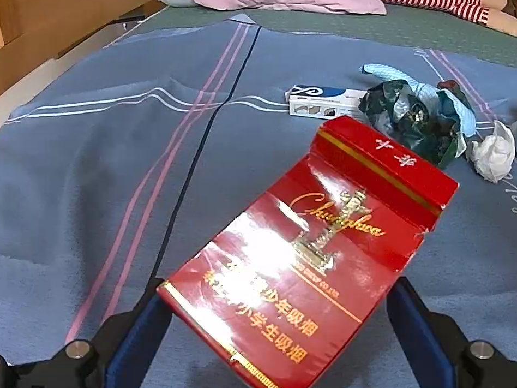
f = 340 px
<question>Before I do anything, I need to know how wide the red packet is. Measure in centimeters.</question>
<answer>5</answer>
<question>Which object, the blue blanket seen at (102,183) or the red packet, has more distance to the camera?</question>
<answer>blue blanket</answer>
